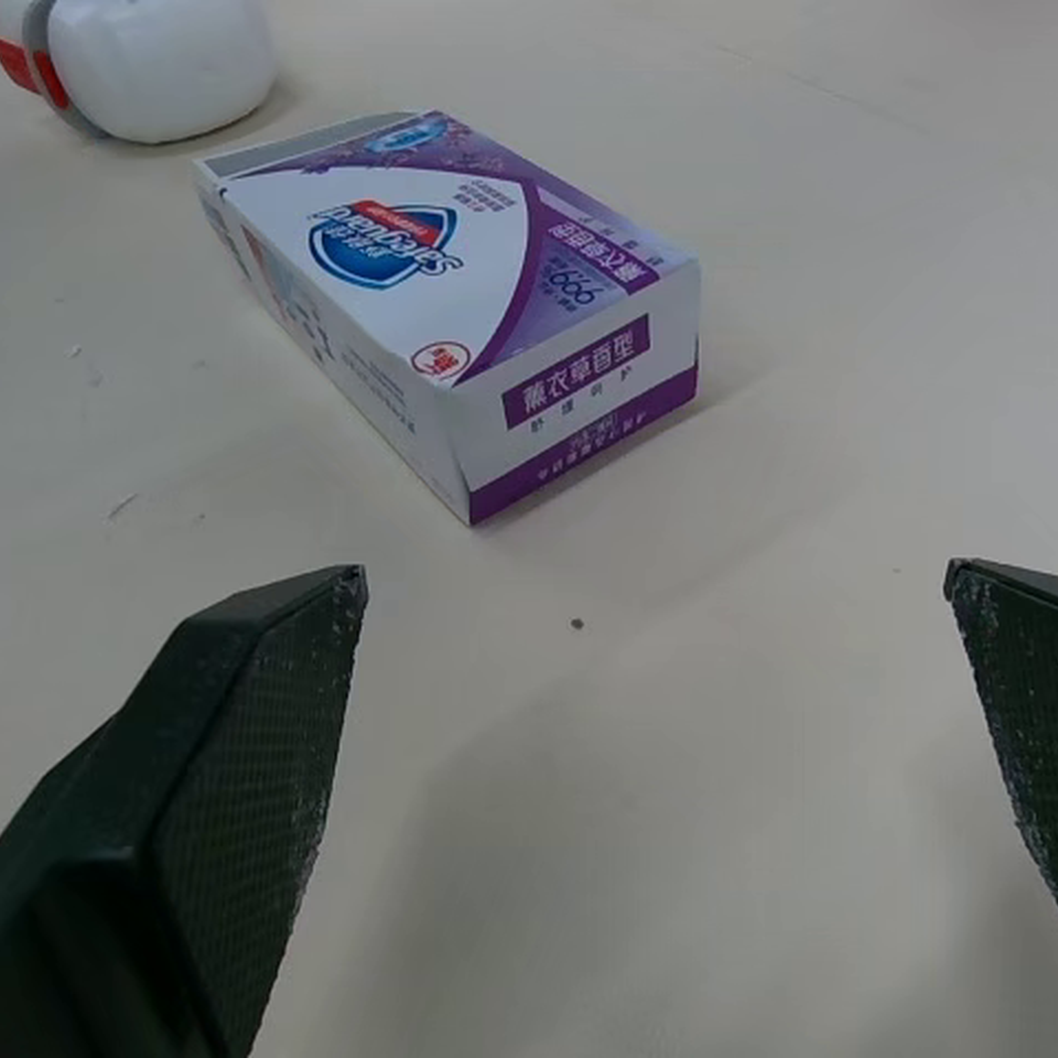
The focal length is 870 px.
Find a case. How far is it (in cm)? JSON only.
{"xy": [137, 58], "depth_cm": 25.6}
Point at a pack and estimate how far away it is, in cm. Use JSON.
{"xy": [452, 292], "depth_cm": 16.3}
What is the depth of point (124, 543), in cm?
16.9
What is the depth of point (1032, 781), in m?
0.09
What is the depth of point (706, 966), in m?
0.11
